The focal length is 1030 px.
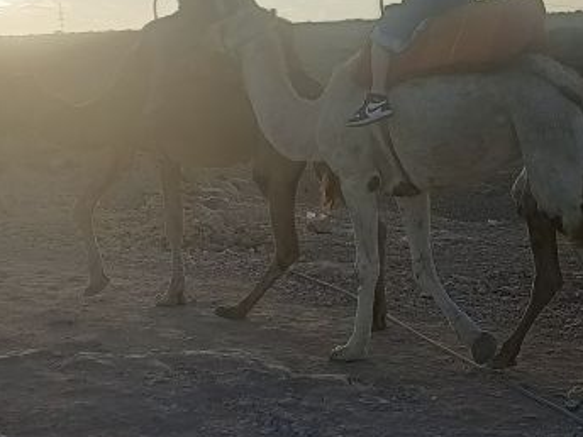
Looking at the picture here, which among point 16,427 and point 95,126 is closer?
point 16,427

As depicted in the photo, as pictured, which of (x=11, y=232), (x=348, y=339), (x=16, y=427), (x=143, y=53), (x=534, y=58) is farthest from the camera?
(x=11, y=232)

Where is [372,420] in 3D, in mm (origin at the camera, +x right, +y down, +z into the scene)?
(458, 1134, 5934)

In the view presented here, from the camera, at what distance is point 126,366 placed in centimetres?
678

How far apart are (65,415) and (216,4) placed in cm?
408

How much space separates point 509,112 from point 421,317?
8.89 ft

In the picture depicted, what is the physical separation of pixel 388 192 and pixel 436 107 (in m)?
1.00

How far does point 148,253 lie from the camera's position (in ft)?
39.7

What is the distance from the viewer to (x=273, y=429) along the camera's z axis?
18.7 feet

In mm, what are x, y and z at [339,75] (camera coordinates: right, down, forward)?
(362, -1072, 7657)

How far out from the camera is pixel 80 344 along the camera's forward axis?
7.44m

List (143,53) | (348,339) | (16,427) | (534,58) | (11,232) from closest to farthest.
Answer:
(16,427) → (534,58) → (348,339) → (143,53) → (11,232)

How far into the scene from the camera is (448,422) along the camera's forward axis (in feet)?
19.5

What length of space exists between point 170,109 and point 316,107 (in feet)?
5.69

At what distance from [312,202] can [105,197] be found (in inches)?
192

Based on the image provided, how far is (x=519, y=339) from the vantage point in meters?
7.17

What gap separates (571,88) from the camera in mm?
6551

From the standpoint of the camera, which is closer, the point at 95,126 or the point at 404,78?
the point at 404,78

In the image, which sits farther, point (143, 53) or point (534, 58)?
point (143, 53)

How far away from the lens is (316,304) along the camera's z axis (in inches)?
370

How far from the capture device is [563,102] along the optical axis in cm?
651

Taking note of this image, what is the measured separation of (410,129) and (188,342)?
2.27 meters

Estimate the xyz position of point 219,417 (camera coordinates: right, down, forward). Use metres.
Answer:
(-0.40, 1.10, 5.89)
